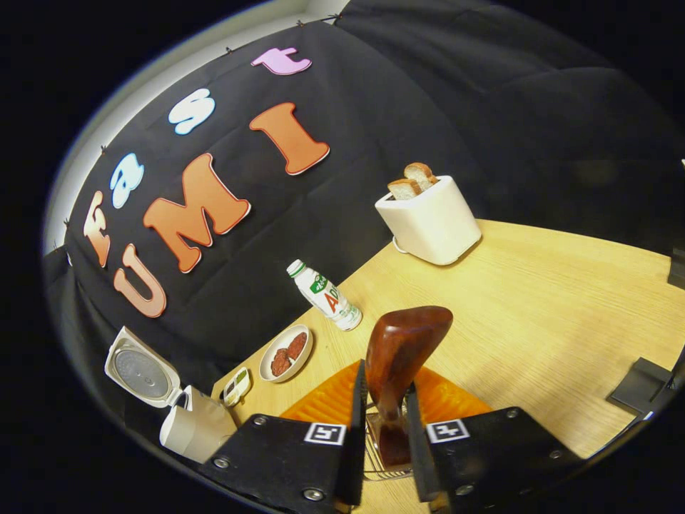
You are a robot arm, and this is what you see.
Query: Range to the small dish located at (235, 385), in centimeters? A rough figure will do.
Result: 56 cm
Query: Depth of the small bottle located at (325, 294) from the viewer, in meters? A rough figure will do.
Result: 0.43 m
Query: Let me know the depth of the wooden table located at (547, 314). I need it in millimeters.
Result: 180 mm
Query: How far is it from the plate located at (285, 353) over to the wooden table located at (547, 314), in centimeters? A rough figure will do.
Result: 57 cm
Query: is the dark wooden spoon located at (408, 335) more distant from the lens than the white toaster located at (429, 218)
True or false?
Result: False
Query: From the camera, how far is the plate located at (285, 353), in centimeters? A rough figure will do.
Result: 53 cm
